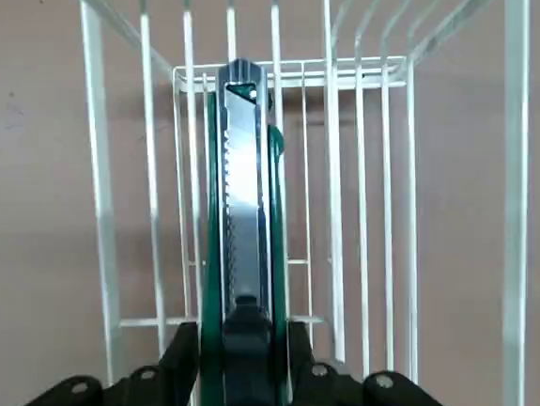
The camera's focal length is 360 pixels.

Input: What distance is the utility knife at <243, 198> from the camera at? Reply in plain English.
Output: Maybe 0.156m.
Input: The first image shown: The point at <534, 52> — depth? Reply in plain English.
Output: 0.297m or so.
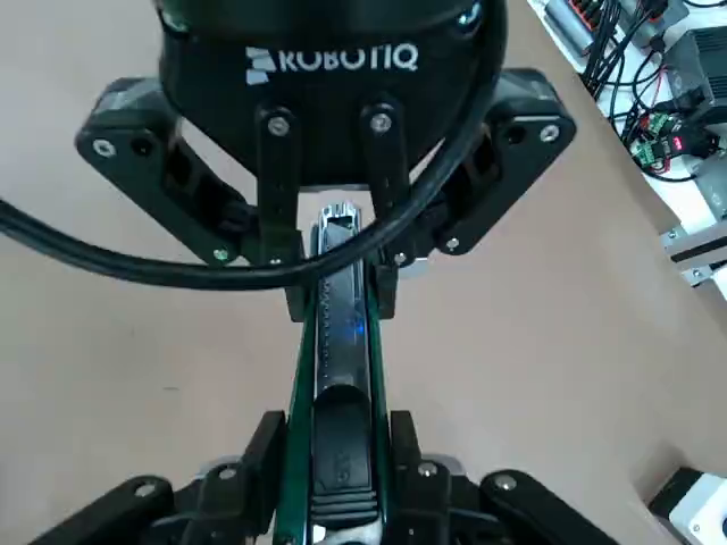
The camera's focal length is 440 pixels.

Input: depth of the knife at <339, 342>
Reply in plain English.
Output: It's 0.150m away.
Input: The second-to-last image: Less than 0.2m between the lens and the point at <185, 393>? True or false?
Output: true
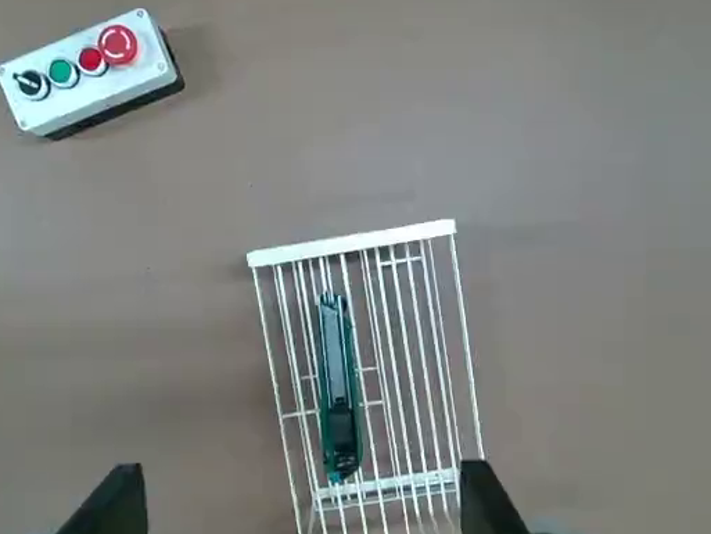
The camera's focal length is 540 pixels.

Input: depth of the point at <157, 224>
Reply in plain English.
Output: About 0.616m.
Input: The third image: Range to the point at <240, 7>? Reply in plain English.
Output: The point at <240, 7> sits about 0.605m away.
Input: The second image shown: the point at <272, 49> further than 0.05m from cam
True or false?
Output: true
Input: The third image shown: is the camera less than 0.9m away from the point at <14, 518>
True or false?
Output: true
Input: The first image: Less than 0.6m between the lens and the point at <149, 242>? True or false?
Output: true
